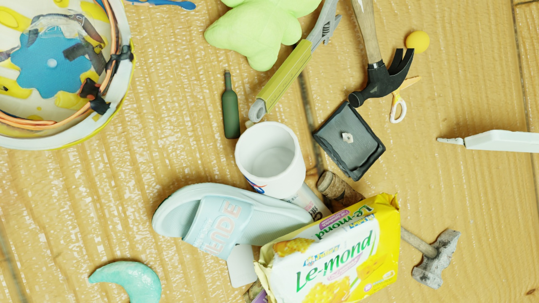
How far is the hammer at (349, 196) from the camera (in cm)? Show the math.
Edge pixels: (316, 185), (455, 250)
Real size parallel to the image plane ≈ 27.8 cm
Apparent size = √((455 − 316)² + (250 − 185)²) = 153 px
Focal length ≈ 390 px
Distance = focal length × real size ÷ apparent size = 390 × 27.8 ÷ 153 = 70.9 cm
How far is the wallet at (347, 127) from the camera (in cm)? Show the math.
Edge pixels: (329, 117), (371, 165)
Real size parallel to the image plane ≈ 11.1 cm
Apparent size = √((371 − 329)² + (165 − 117)²) = 64 px
Distance = focal length × real size ÷ apparent size = 390 × 11.1 ÷ 64 = 67.6 cm
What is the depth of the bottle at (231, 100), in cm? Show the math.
Edge pixels: (227, 70), (232, 139)
Real size parallel to the image plane ≈ 10.7 cm
Apparent size = √((232 − 227)² + (139 − 70)²) = 69 px
Distance = focal length × real size ÷ apparent size = 390 × 10.7 ÷ 69 = 60.5 cm
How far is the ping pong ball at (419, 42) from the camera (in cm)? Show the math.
Edge pixels: (405, 42), (429, 42)
Real size parallel to the image plane ≈ 4.4 cm
Apparent size = 429 − 405 = 24 px
Distance = focal length × real size ÷ apparent size = 390 × 4.4 ÷ 24 = 71.5 cm
